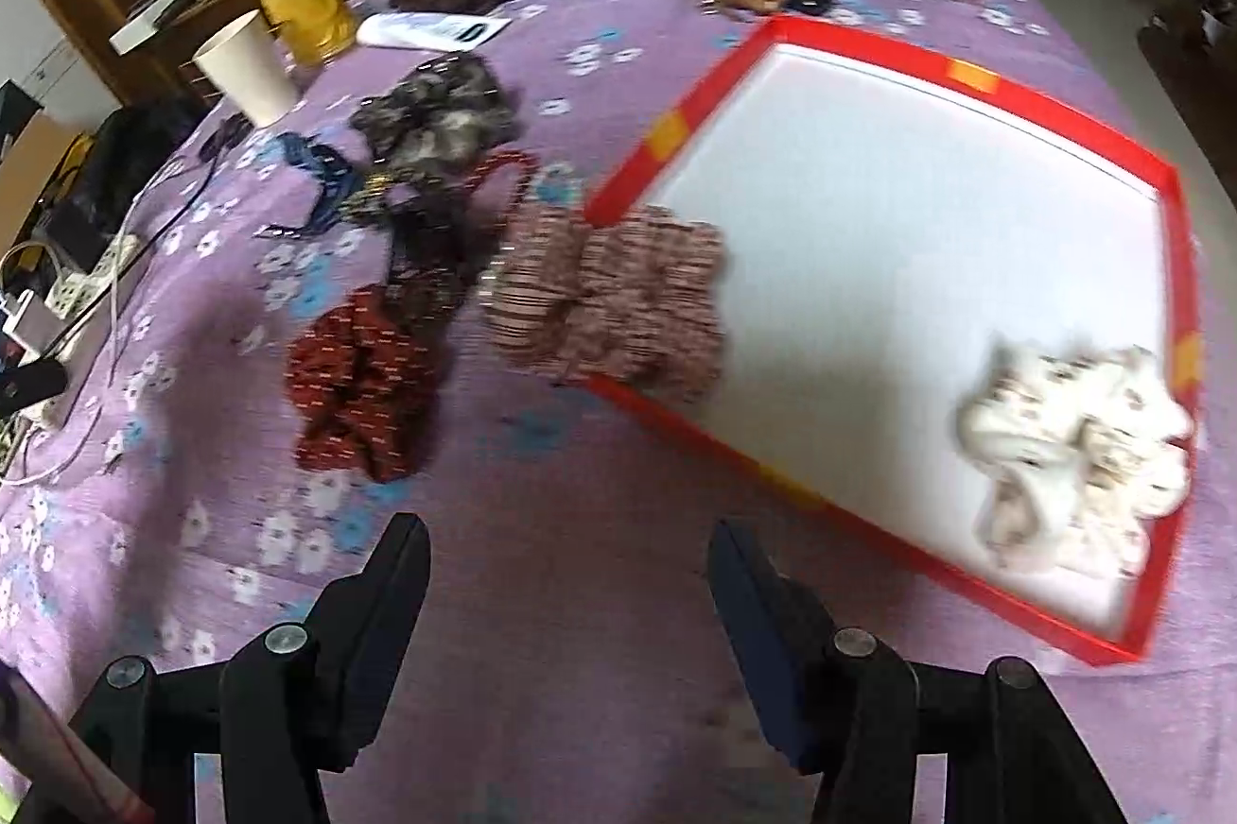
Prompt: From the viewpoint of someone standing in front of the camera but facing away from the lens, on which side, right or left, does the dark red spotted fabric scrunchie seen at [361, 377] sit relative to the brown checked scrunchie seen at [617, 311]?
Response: Left

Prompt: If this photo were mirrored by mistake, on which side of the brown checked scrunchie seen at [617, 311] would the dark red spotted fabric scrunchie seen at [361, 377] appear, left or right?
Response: Right

